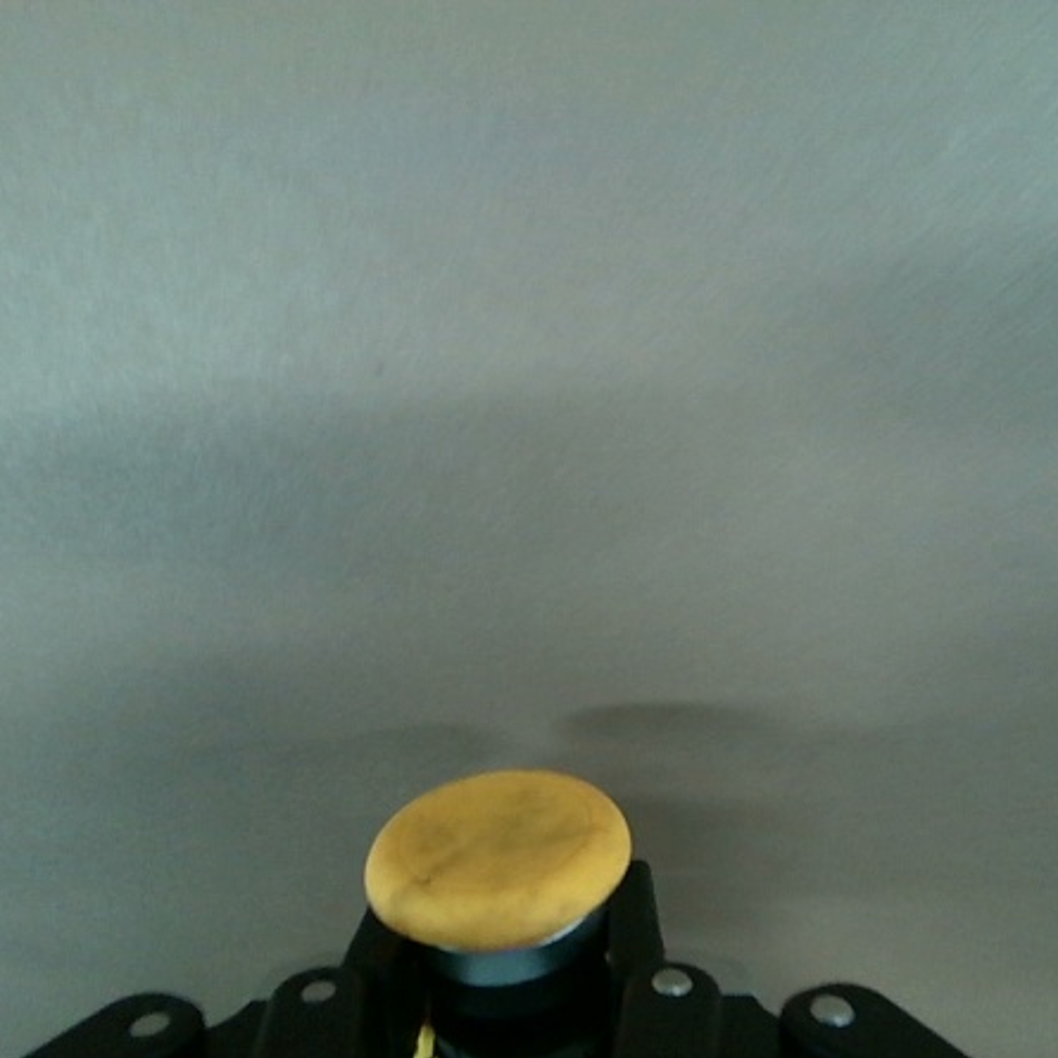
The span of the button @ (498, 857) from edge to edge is 3.9 cm.
